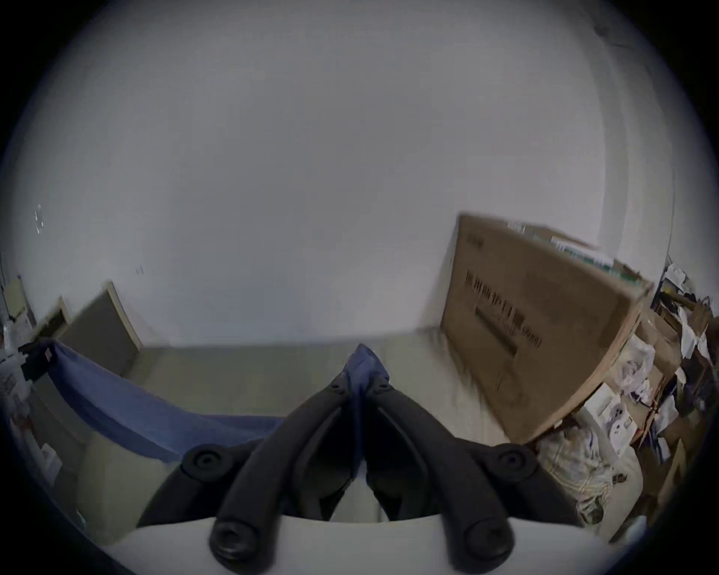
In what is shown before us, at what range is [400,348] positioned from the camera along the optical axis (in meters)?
0.77

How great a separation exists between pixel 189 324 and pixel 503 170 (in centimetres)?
136.5

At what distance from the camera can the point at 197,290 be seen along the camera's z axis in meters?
0.64

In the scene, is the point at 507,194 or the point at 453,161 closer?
the point at 453,161

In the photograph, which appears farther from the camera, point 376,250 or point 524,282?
point 376,250

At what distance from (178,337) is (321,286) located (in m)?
0.71

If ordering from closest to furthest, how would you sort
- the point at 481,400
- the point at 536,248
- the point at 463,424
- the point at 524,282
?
1. the point at 536,248
2. the point at 524,282
3. the point at 463,424
4. the point at 481,400

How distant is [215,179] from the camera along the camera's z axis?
49.2cm

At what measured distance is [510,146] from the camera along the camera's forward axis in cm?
53.8

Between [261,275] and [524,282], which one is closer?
[524,282]

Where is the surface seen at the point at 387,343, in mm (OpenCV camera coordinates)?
(107, 214, 800)

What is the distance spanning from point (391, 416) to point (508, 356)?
0.58 m

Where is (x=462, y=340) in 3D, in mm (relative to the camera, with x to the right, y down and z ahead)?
(380, 195, 713)

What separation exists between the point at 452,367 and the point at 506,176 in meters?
0.73

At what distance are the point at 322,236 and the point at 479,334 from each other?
0.59 m

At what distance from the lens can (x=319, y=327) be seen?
2.585 ft

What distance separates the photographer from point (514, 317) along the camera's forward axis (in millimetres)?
459

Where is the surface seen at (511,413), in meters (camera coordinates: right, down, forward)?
(0.424, 0.351, 0.425)

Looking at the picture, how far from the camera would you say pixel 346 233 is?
25.36 inches

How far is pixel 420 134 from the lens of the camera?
523 mm

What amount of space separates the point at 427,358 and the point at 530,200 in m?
0.76

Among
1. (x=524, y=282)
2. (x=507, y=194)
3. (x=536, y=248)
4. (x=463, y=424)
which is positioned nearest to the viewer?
(x=536, y=248)

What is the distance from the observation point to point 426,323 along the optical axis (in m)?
0.86
